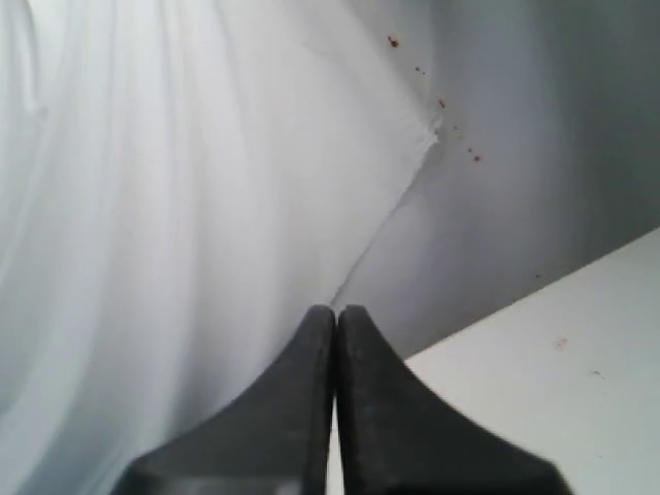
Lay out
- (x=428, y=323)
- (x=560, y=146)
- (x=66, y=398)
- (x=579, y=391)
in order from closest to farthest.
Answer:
(x=579, y=391) → (x=560, y=146) → (x=428, y=323) → (x=66, y=398)

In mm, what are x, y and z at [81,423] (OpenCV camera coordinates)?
(-516, 411, 1070)

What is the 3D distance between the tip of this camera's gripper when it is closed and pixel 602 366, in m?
0.469

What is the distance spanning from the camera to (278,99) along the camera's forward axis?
34.34 inches

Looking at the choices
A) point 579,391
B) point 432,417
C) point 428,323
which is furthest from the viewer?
point 428,323

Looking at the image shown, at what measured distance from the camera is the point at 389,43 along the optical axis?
0.837 m

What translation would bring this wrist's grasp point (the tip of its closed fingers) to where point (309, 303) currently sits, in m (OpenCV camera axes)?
(-0.039, 0.115, 0.854)

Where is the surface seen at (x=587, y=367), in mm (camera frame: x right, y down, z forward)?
(255, 140, 507)

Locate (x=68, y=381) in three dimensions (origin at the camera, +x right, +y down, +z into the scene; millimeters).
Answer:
(-530, 315, 1043)

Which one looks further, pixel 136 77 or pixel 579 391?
pixel 136 77

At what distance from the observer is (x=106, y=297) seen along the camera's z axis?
99.1 centimetres

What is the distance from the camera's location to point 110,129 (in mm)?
910

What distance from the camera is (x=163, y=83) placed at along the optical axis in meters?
0.882

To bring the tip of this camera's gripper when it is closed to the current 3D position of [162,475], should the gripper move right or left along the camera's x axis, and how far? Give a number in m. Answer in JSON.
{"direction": "left", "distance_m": 0.019}

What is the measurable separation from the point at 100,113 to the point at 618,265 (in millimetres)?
844

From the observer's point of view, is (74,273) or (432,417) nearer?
(432,417)

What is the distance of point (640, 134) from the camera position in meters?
0.853

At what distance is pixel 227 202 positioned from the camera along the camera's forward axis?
92.8 cm

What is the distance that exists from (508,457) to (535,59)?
35.01 inches

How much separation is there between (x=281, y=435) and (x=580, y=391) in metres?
0.503

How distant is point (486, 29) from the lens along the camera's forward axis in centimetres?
82.4

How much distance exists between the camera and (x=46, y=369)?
1040mm

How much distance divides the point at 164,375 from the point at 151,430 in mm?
135

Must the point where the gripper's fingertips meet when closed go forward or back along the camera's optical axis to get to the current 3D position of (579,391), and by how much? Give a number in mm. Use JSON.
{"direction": "forward", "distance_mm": 366}

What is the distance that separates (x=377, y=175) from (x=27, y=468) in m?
0.985

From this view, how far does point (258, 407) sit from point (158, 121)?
0.900 metres

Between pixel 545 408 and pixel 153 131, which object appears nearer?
pixel 545 408
